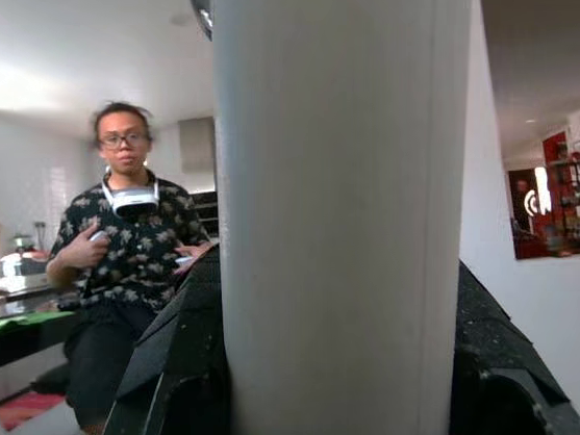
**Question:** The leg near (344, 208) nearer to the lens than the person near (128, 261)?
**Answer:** yep

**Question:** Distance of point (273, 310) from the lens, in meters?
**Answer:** Somewhere near 0.057m.

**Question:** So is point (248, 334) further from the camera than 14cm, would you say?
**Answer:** nope

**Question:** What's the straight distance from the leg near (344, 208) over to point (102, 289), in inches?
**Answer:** Around 52.9in.

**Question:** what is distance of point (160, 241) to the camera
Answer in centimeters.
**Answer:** I'd say 140.7cm.

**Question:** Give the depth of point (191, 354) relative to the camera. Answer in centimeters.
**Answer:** It's about 6.0cm away.

